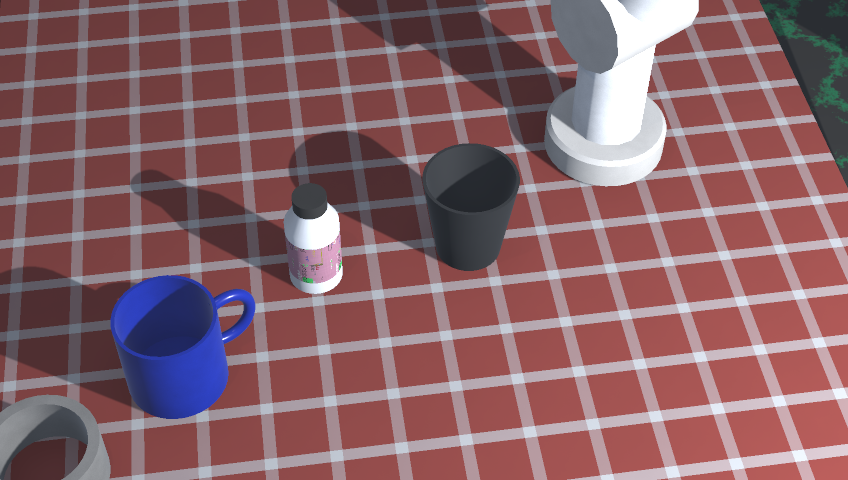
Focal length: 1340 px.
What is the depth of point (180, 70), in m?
1.383
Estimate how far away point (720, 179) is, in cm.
128.8
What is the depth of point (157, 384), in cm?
107.2
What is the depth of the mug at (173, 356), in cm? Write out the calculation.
Physical size ≈ 11.7 cm
Endpoints: (160, 417), (190, 279)
Apparent size = sqrt((190 - 160)^2 + (417 - 279)^2) = 141 px
Depth = focal length * physical size / apparent size = 1340 * 11.7 / 141 = 111.2 cm
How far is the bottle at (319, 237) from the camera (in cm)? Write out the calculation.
Physical size ≈ 4.5 cm
Endpoints: (286, 240), (339, 236)
Apparent size = sqrt((339 - 286)^2 + (240 - 236)^2) = 53 px
Depth = focal length * physical size / apparent size = 1340 * 4.5 / 53 = 113.8 cm
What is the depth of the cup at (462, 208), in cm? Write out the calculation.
Physical size ≈ 11.2 cm
Endpoints: (446, 263), (481, 144)
Apparent size = sqrt((481 - 446)^2 + (263 - 144)^2) = 124 px
Depth = focal length * physical size / apparent size = 1340 * 11.2 / 124 = 121.0 cm
